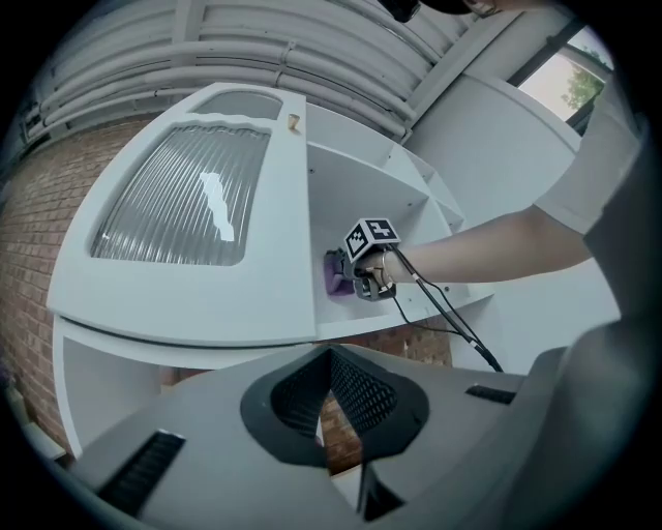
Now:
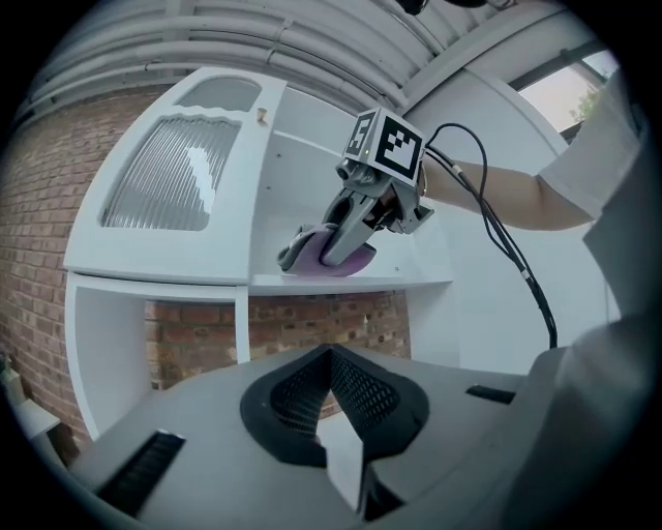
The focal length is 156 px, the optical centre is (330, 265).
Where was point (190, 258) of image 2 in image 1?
[223, 311]
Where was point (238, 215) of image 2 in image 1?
[288, 243]
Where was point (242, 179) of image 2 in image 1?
[286, 194]
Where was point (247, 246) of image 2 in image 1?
[308, 288]
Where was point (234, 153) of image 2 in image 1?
[269, 164]
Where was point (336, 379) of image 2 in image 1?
on the gripper
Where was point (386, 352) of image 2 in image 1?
hidden
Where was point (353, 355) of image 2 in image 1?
on the gripper
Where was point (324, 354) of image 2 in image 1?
on the gripper
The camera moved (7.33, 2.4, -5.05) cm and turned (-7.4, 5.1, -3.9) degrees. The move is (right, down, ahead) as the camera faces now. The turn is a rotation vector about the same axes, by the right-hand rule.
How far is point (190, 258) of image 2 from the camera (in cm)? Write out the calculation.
Match in image 1: (223, 311)
Lens distortion: too large to triangulate
Depth ≈ 14.6 cm
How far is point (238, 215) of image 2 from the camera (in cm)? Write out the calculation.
Match in image 1: (288, 243)
Lens distortion: too large to triangulate
Depth ≈ 18.5 cm
